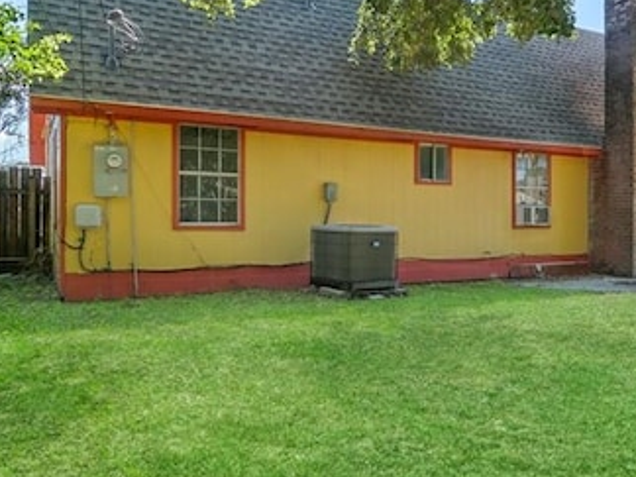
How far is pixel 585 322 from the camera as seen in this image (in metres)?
7.46

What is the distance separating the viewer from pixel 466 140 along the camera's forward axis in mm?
11867

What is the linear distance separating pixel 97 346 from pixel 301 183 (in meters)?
4.93

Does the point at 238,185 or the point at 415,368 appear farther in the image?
the point at 238,185

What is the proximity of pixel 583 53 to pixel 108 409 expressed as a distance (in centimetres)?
1398

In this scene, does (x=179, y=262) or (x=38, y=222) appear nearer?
(x=179, y=262)

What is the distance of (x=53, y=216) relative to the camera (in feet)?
35.3

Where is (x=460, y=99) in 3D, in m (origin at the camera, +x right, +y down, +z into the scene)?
(2.56, -2.51, 12.39)

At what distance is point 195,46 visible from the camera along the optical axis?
10443mm

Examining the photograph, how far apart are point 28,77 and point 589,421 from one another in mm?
6502

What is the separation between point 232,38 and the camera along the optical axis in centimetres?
1089

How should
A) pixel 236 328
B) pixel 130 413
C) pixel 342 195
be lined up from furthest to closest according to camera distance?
pixel 342 195 > pixel 236 328 > pixel 130 413

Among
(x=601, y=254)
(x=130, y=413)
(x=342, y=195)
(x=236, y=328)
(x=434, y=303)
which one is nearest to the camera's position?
(x=130, y=413)

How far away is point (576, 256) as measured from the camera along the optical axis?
526 inches

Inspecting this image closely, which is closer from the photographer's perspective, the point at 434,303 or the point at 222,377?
the point at 222,377

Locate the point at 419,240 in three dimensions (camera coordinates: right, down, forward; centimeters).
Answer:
(171, 3, 1180)

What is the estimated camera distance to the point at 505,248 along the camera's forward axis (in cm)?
1266

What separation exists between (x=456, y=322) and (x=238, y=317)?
236cm

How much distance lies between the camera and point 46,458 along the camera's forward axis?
13.2ft

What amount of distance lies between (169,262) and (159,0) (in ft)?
12.9

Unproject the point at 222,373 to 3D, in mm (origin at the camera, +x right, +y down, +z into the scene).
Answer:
(-684, 998, 5575)

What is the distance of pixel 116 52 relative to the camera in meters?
9.73

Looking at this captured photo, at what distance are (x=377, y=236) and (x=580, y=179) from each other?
580 cm
